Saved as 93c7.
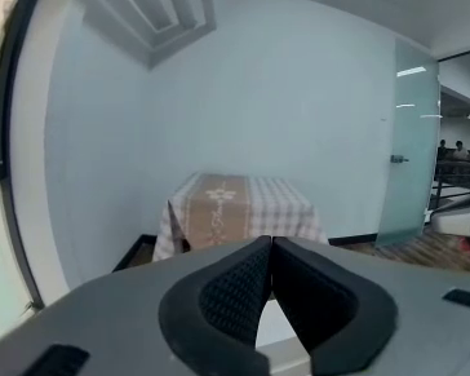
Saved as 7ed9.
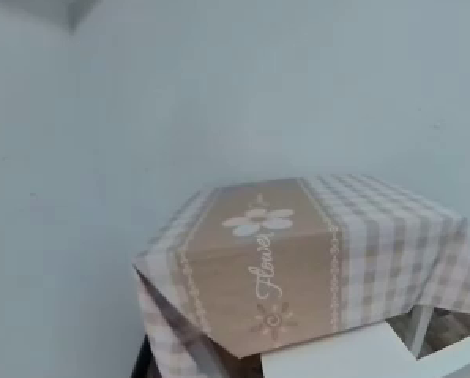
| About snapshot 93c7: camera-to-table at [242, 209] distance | 1.04 m |
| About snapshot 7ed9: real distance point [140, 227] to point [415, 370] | 1.21 m |
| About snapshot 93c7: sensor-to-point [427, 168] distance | 1.66 m |
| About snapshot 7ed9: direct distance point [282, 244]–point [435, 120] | 1.16 m |
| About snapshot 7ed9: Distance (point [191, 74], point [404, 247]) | 1.01 m |
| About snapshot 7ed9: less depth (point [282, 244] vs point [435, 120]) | point [282, 244] |
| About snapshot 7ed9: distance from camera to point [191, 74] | 1.04 m |
